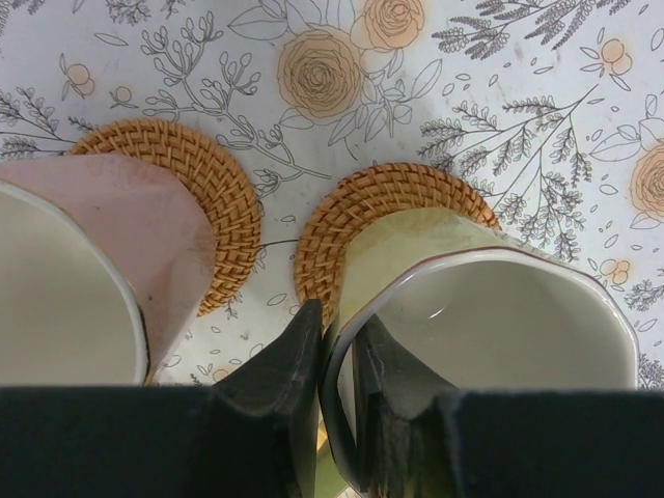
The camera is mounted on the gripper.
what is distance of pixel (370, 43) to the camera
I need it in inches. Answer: around 7.9 in
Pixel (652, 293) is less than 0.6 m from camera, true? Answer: yes
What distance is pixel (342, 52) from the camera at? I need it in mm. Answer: around 202 mm
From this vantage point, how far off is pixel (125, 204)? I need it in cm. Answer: around 12.1 cm
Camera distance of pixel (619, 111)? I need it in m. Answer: around 0.213 m
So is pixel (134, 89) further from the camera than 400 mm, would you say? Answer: no
